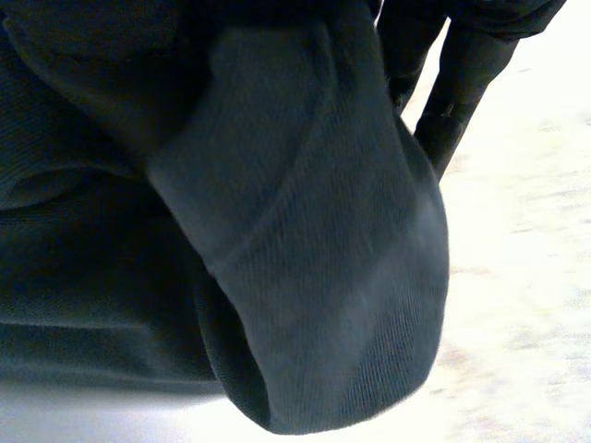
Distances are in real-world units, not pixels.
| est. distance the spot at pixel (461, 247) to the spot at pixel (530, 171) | 6.1 inches |
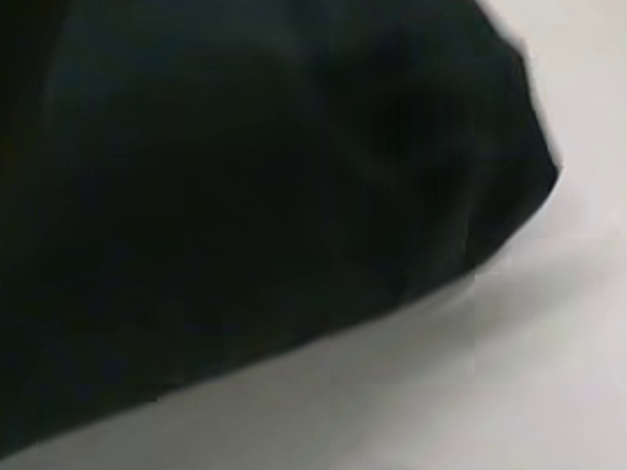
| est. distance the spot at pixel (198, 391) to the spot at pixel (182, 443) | 0.5 inches |
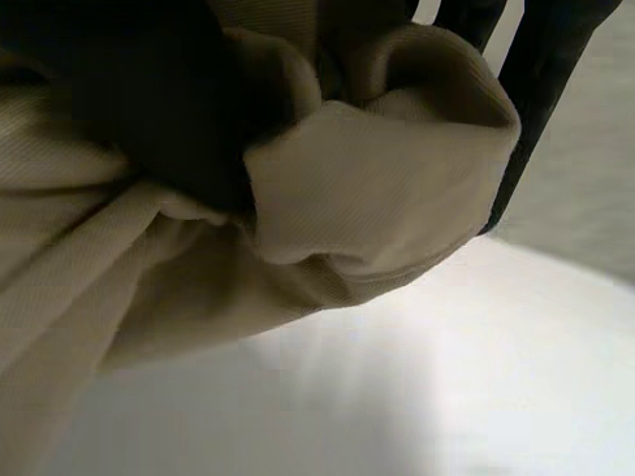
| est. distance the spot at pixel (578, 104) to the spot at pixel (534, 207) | 4.6 inches |
